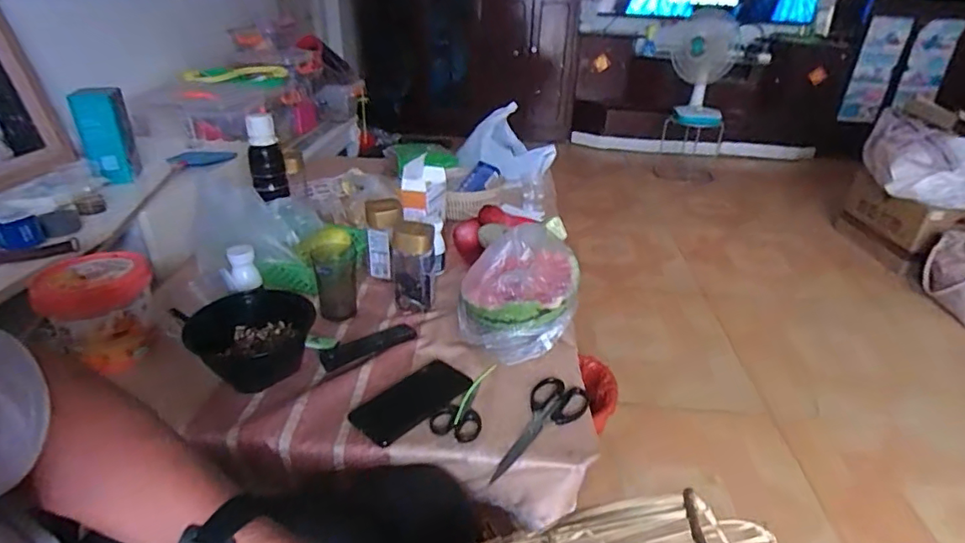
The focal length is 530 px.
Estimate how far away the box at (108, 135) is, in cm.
108.3
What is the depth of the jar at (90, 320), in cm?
74.5
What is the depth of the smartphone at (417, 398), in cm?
70.5
